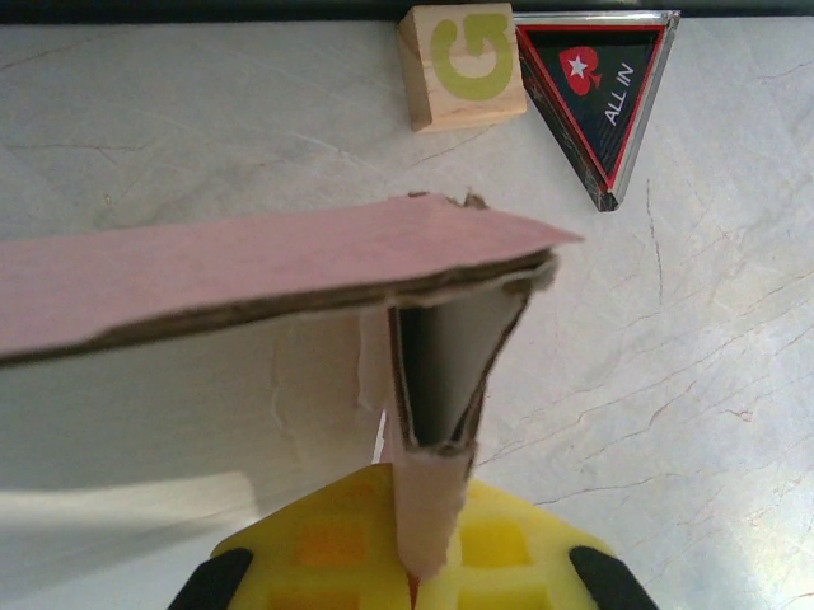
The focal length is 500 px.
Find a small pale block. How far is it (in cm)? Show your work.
Pixel: (459, 50)
Opposite edges: (403, 73), (518, 54)
Size in the image = sqrt((518 - 403)^2 + (73 - 54)^2) = 117 px
True size ≈ 3.2 cm
Distance = focal length * true size / size in the image = 500 * 3.2 / 117 = 13.7 cm
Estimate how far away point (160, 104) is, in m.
0.12
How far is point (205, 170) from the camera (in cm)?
12.4
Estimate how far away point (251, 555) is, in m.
0.06
